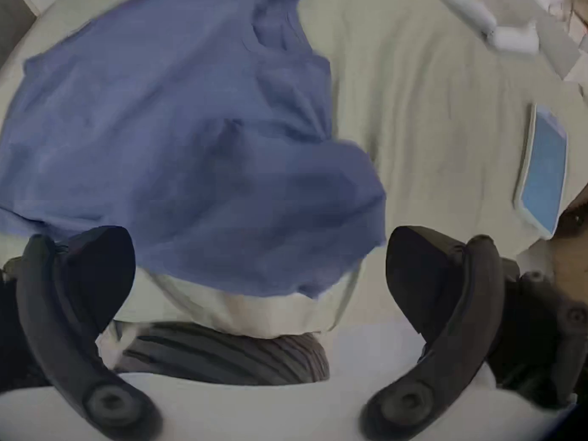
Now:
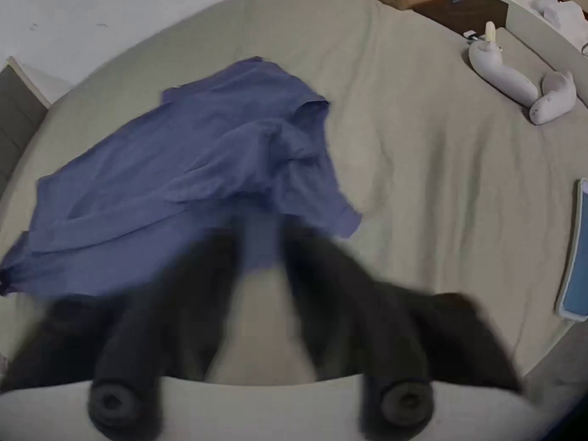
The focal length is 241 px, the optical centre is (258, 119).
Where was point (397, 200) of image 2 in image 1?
[351, 53]
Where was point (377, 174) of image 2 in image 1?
[336, 34]
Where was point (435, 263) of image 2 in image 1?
[384, 103]
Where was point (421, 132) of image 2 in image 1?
[380, 16]
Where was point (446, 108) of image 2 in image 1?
[407, 8]
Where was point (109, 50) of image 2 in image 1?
out of view
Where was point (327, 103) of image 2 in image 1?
out of view
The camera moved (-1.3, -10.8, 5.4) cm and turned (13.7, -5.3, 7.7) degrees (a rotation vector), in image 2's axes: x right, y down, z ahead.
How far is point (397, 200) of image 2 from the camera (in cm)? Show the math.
Same point in image 1: (351, 53)
Lens distortion: too large to triangulate
Depth by eye ≈ 20.0 cm
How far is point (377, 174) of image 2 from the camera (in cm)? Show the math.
Same point in image 1: (336, 34)
Lens distortion: too large to triangulate
Depth by eye ≈ 22.7 cm
